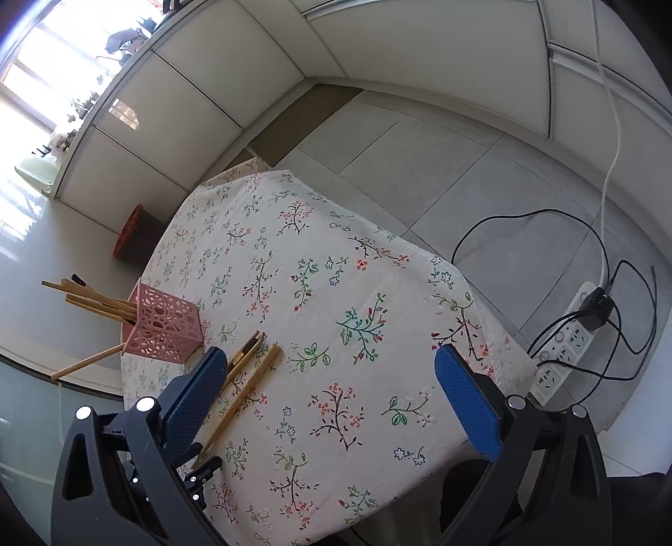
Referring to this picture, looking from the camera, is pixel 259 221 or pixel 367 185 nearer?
pixel 259 221

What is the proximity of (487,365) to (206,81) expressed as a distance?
1.278 m

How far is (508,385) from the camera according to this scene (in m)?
0.132

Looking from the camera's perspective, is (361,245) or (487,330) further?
(361,245)

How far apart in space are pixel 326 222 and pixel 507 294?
332mm

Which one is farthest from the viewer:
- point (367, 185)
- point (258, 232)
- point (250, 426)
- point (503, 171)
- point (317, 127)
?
point (317, 127)

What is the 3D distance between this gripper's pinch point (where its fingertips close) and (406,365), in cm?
7.6

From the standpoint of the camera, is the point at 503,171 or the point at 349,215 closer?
the point at 349,215

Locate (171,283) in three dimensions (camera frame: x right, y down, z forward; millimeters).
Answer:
(-308, 12, 428)

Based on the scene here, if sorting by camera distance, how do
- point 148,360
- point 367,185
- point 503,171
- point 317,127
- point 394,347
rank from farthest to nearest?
1. point 317,127
2. point 367,185
3. point 503,171
4. point 148,360
5. point 394,347

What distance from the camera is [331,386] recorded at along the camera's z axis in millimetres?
200

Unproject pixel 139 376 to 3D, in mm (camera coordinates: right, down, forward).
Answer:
(-400, 207, 398)

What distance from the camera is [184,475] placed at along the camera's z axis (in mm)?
241

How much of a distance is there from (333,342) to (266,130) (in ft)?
3.938

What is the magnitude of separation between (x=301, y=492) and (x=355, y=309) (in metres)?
0.177

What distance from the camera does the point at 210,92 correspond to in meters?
0.824

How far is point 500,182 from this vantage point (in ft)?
1.430

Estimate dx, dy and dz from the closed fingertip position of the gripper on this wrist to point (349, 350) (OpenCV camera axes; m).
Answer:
(0.013, 0.022, 0.075)

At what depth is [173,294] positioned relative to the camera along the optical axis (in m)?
0.409

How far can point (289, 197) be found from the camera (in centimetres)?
32.7

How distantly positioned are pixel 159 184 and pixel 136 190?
123mm

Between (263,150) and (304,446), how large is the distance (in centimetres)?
111.3

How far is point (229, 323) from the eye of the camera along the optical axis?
294 mm

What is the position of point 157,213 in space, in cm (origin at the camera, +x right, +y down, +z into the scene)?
(-88.1, -32.5, 106.1)

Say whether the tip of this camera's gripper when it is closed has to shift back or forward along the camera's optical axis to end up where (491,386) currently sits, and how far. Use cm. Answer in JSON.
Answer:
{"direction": "back", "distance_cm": 5.6}

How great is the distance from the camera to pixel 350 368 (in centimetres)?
19.8

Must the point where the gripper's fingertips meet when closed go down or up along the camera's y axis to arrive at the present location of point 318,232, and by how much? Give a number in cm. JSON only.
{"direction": "up", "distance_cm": 8.4}
